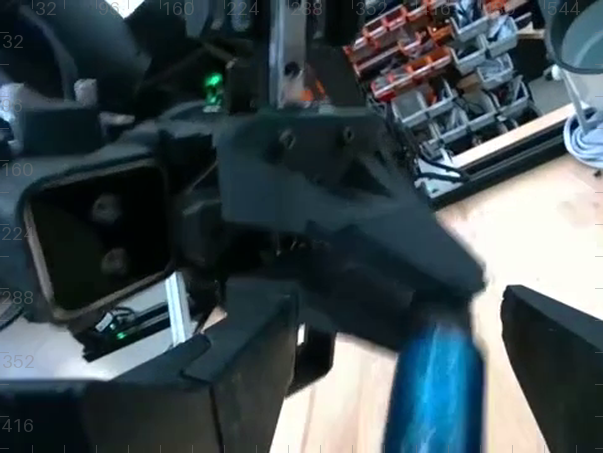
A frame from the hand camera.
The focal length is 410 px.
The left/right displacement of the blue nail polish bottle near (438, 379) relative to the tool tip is 0.6 cm right.
